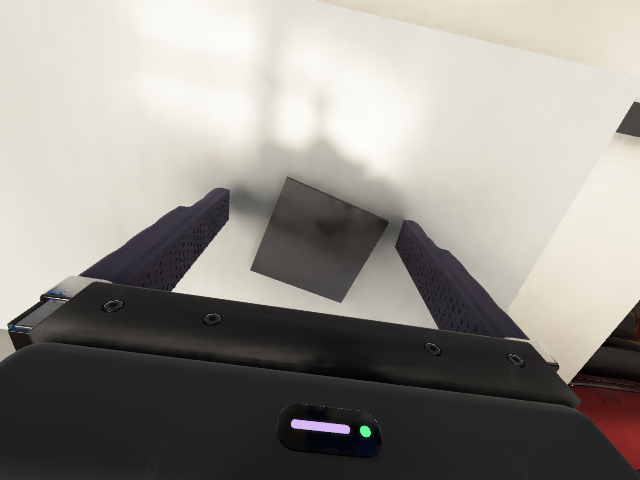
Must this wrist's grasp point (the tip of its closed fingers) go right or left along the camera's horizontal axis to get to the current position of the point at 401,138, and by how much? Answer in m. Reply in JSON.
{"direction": "right", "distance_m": 0.061}

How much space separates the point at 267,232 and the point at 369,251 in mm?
86

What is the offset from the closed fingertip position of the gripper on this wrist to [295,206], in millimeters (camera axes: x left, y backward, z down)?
(16, -7, -11)

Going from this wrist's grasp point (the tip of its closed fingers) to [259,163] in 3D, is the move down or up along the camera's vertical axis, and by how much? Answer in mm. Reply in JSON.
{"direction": "up", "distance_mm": 42}

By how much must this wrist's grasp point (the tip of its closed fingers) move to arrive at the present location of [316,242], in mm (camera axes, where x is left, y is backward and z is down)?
(0, -21, 17)

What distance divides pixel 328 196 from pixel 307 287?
0.086 m

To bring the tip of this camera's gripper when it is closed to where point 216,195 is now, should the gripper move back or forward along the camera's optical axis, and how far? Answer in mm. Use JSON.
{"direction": "back", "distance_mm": 28}

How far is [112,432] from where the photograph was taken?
0.044 meters

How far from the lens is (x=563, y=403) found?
0.068 metres

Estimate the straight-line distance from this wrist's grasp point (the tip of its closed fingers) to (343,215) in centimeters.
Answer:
2.4

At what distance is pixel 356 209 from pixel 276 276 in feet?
0.299

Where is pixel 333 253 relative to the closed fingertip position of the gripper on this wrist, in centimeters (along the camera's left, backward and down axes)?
(-1.4, -2.5, 2.7)

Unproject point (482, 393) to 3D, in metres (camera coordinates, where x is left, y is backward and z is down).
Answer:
(-0.039, -0.066, 0.037)

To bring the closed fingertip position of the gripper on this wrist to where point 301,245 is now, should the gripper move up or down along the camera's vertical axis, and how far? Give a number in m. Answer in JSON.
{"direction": "down", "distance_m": 0.020}

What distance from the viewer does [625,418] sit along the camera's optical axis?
0.440m

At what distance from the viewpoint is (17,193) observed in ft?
0.709

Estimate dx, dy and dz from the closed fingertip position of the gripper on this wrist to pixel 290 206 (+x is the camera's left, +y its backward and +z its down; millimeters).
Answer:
(20, -7, -11)

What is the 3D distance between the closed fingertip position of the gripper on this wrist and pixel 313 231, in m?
0.018

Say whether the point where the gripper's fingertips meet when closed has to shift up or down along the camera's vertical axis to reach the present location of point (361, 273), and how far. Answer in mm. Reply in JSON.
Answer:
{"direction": "down", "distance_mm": 46}

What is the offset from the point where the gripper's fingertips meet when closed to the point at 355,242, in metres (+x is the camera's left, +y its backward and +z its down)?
(-0.032, -0.021, 0.017)
